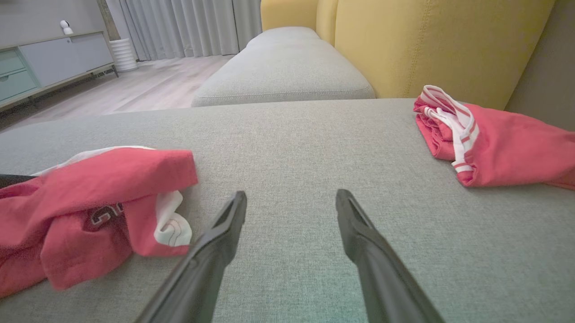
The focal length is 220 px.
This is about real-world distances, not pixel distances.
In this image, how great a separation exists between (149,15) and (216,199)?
4212mm

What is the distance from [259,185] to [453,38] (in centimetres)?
56.4

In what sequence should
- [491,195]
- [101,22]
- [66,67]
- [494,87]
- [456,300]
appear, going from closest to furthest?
1. [456,300]
2. [491,195]
3. [494,87]
4. [66,67]
5. [101,22]

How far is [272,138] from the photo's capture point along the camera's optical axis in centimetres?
29.4

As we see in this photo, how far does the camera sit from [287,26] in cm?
261.5

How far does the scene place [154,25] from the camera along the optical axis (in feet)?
11.005

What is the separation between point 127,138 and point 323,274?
1.083ft

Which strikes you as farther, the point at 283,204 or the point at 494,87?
the point at 494,87

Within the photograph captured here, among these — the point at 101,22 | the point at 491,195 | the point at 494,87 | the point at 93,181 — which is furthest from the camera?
the point at 101,22

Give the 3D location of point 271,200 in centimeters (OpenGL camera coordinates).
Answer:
(-1.5, -3.6, -20.5)

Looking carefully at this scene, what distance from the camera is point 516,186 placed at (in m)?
0.210

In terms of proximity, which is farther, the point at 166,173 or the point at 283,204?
the point at 283,204

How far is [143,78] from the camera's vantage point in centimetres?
257.9

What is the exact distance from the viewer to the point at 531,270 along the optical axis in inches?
5.77

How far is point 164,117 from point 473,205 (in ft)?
1.463

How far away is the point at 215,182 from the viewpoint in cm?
22.7

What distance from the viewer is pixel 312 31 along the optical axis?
83.70 inches

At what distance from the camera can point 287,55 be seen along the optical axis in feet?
3.031

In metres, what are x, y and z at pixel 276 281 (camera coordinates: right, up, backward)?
(-0.008, -0.084, -0.150)

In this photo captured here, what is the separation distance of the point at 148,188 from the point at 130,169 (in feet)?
0.064

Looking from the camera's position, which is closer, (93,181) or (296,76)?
(93,181)

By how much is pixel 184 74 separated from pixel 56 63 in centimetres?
111.1

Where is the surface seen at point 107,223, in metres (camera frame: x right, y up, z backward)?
(-0.135, -0.046, -0.159)
